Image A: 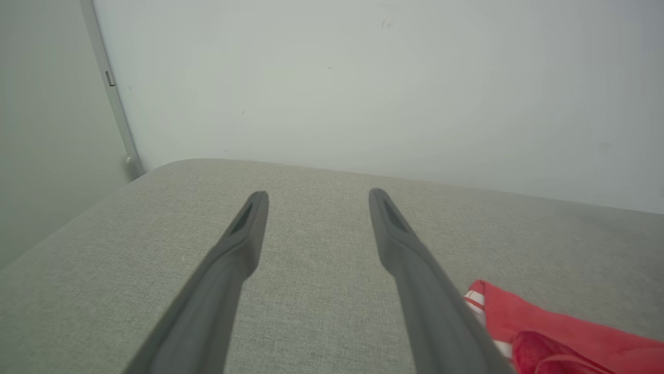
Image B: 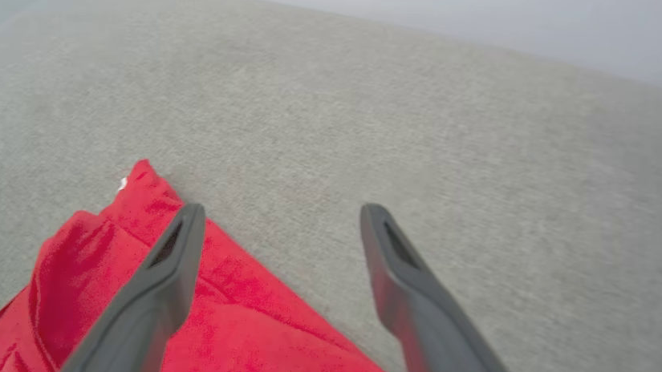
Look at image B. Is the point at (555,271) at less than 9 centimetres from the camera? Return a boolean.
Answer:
False
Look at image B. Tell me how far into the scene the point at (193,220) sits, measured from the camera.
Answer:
9.4 centimetres.
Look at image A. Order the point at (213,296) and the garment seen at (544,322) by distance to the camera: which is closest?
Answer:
The point at (213,296).
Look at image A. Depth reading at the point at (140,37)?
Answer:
57.9 centimetres.
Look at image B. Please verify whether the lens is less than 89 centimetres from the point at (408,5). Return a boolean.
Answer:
True
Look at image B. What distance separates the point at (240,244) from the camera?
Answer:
22.8 centimetres.
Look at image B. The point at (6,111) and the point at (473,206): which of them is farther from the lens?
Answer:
The point at (6,111).
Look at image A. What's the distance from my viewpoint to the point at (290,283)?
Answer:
24.2 centimetres.
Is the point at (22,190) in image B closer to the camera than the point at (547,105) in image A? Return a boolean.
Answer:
True
